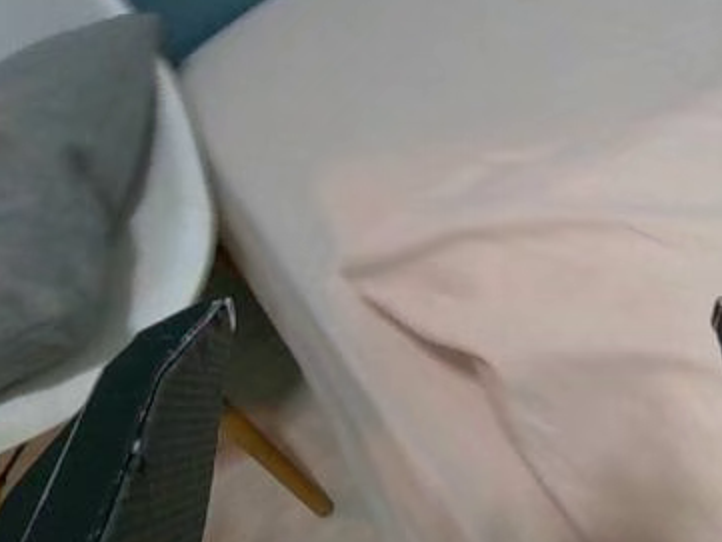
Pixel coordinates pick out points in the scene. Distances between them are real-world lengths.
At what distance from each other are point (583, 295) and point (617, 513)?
0.335 ft

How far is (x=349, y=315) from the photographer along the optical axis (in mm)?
579

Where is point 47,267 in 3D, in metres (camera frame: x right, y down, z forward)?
(-0.219, -0.004, 0.582)

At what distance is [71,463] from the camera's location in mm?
79

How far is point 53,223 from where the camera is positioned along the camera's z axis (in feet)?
1.938

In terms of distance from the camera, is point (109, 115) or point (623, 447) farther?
point (109, 115)

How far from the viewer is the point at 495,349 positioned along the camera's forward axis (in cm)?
41.8

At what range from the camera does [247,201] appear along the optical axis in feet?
2.346

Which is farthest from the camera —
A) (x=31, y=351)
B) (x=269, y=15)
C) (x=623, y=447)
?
(x=269, y=15)

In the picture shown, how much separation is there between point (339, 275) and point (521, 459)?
0.210 metres

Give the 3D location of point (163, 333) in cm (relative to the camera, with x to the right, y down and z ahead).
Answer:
(-2.4, 0.7, 10.0)

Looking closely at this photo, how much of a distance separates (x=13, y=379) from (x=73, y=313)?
67mm

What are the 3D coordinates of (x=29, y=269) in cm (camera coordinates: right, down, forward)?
(-23.0, -0.2, 57.8)

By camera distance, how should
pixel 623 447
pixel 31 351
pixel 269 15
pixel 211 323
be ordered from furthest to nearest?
1. pixel 269 15
2. pixel 31 351
3. pixel 623 447
4. pixel 211 323

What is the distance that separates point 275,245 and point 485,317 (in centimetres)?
27.2

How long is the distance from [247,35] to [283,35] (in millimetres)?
47

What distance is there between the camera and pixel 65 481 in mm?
77

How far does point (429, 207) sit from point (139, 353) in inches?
16.92

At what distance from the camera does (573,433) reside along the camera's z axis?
0.380 metres

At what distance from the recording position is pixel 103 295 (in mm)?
622

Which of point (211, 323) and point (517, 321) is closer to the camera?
point (211, 323)

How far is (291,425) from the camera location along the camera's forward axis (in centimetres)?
105.9

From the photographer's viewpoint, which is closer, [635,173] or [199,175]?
[635,173]
